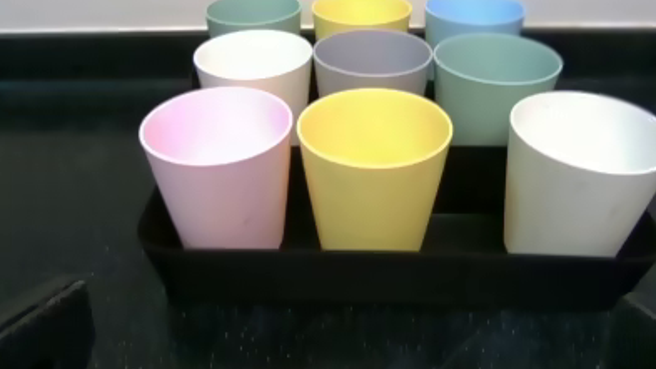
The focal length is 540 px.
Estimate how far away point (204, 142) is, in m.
0.30
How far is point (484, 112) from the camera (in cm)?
32.2
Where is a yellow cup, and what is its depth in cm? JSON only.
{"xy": [373, 169], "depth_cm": 23.7}
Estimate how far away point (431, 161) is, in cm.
24.3
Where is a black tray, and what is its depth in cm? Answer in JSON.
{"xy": [401, 279], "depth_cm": 26.9}
